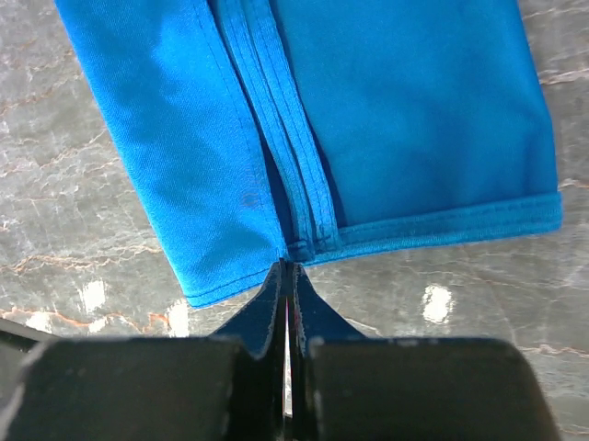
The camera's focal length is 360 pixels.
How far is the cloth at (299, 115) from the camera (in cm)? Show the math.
True size: about 16.0 cm
Edge pixels: (121, 154), (533, 65)
Apparent size = sqrt((533 - 121)^2 + (154 - 65)^2) = 422 px
Depth = focal length * true size / apparent size = 360 * 16.0 / 422 = 13.6 cm
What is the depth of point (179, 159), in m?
0.15
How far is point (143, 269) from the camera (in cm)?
20.1
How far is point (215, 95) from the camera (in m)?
0.15
